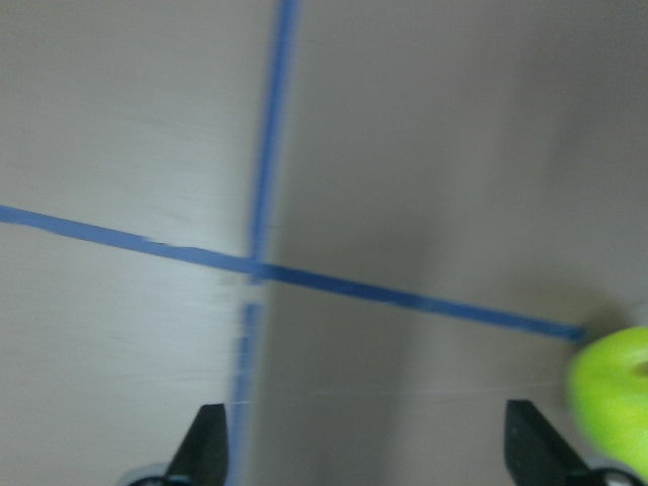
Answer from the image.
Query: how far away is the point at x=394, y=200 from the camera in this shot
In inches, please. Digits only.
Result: 10.6
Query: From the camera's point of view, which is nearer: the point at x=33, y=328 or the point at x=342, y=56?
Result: point at x=342, y=56
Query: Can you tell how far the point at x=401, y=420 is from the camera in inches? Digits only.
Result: 12.0
